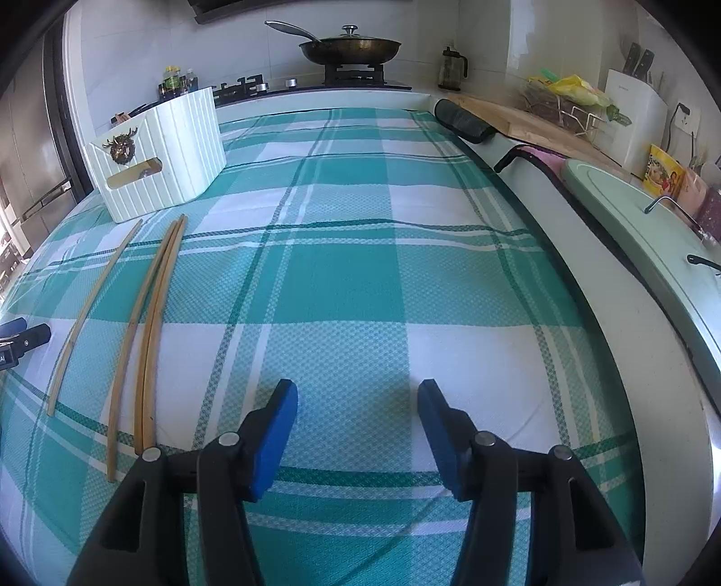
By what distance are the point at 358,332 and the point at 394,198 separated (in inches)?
5.84

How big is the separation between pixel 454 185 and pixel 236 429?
282mm

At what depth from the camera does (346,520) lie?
86 mm

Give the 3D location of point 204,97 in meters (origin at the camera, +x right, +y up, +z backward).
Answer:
(-0.181, 0.256, -0.219)

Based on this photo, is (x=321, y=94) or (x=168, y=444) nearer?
(x=168, y=444)

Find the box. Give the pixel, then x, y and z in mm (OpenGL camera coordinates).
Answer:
[171,157], at (-195, 162, -210)

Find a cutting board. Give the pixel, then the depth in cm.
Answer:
(517, 117), 26.0 cm

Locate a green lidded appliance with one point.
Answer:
[639, 216]

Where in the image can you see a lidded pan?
(352, 45)

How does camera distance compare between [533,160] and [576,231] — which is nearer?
[576,231]

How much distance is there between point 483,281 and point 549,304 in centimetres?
4.9

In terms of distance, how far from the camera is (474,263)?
0.18 meters

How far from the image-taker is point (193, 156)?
0.760ft

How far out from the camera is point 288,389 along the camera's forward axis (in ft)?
0.35

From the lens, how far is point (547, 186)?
0.16 metres

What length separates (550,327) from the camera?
0.454 feet

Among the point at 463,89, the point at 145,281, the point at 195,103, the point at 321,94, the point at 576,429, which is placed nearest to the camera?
the point at 576,429

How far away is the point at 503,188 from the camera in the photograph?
0.795 ft

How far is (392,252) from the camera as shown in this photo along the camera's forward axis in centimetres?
18.5

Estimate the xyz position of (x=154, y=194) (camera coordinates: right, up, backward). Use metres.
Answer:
(-0.233, 0.135, -0.236)

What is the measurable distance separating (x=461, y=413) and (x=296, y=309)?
0.342 feet
